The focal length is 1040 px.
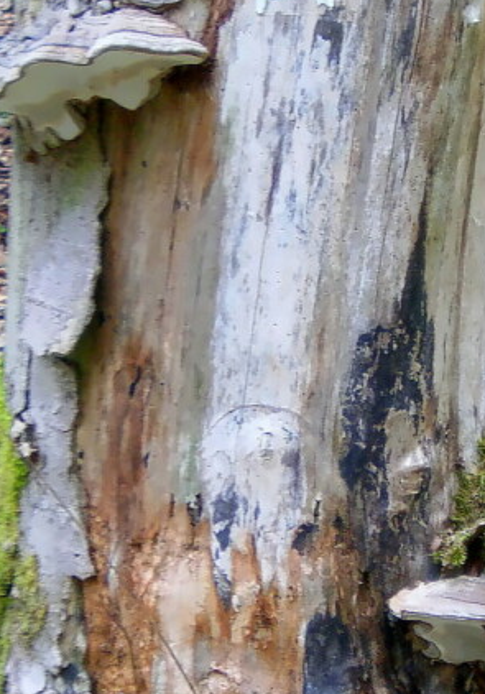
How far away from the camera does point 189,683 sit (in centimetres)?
250

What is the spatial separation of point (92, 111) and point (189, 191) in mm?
326

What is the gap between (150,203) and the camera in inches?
107

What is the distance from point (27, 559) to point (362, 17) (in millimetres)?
1721

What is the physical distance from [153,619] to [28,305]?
904mm

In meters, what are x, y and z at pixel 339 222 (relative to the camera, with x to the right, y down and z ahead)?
(0.25, -0.31, 2.62)

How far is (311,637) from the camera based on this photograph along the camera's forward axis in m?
2.70

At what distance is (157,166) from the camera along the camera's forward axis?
269cm

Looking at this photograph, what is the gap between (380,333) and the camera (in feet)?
8.84

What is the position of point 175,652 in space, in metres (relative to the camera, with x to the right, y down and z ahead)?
(-0.18, 0.80, 2.75)

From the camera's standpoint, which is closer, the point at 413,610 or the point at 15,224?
the point at 413,610

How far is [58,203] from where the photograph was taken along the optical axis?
9.09 ft

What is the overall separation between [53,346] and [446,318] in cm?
106

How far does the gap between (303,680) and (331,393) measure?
2.46ft

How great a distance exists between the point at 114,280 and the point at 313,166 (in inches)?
23.7

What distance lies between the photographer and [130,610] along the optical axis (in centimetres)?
280

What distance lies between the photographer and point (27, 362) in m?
2.86

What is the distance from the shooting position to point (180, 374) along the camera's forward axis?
8.92 feet

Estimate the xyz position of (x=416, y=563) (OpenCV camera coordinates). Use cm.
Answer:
(47, 58, 277)
